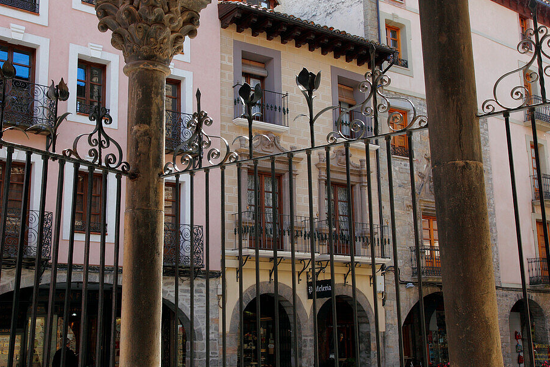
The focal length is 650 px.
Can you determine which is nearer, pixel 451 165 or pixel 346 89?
pixel 451 165

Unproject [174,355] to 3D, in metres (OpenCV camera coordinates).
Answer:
(-0.65, 1.10, 4.14)

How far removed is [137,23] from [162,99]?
53cm

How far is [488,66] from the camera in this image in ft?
77.0

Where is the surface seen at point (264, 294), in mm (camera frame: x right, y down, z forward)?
(-302, 3043, 17790)

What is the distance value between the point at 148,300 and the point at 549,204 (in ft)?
76.5

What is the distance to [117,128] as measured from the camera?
15677mm

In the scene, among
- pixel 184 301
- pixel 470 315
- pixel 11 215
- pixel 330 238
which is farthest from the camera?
pixel 184 301

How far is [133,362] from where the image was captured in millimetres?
3917

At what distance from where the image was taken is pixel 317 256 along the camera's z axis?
56.9 feet

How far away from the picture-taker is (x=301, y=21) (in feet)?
61.6

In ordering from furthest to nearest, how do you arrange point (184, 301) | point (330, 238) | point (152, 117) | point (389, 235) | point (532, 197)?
point (532, 197), point (389, 235), point (184, 301), point (152, 117), point (330, 238)

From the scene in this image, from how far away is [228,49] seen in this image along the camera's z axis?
18224mm

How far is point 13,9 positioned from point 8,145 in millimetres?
12914

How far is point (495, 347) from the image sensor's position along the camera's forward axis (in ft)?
9.78

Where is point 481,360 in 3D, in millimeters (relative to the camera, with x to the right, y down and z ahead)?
(928, 794, 2930)

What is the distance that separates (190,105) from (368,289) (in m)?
7.52

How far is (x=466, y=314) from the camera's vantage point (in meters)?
2.99

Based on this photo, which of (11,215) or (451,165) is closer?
(451,165)

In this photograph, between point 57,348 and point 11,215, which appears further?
point 57,348

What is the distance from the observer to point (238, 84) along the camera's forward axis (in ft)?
56.5

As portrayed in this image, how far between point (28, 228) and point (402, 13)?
15.0 m

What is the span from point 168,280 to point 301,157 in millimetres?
5289
